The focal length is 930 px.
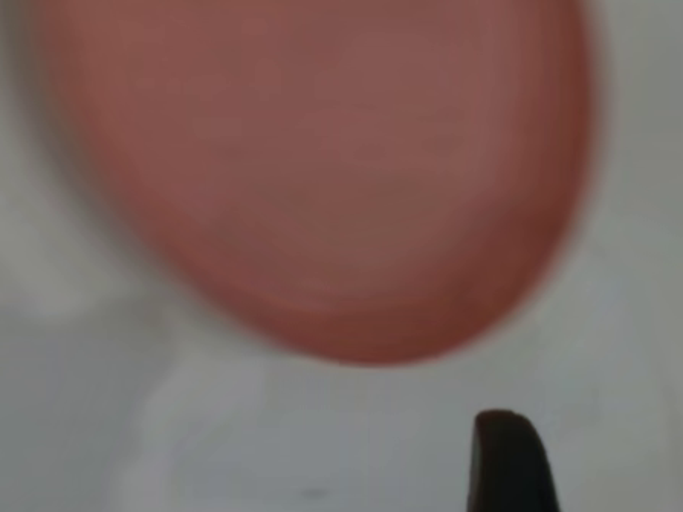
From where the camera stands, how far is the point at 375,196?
309mm

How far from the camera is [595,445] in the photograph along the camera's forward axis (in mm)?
368

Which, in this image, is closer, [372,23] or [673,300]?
[372,23]

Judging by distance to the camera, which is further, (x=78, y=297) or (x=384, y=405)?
(x=384, y=405)

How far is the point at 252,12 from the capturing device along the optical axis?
0.935 ft

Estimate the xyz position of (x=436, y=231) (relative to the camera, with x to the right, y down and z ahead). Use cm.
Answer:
(3.3, -0.8, 32.0)

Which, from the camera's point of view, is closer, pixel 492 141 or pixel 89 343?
pixel 89 343

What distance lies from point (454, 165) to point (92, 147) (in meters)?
0.13

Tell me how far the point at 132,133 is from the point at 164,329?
56 millimetres

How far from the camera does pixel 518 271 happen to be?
327mm

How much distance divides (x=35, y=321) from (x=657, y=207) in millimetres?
260

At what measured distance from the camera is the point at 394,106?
31.4 centimetres

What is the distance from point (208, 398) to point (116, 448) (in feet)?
0.10

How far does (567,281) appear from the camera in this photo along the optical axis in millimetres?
362

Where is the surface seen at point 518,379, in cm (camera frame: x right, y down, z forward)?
(6.6, 4.6, 34.6)

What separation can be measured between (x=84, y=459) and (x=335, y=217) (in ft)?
0.35

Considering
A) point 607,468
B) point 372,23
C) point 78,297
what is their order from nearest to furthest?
point 78,297 → point 372,23 → point 607,468

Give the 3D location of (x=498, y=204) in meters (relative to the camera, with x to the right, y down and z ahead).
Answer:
(0.056, -0.018, 0.332)

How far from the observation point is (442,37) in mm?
326

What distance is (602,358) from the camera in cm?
37.2

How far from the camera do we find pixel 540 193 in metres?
0.34

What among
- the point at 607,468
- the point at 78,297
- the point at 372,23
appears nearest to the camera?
the point at 78,297

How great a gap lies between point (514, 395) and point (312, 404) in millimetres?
88
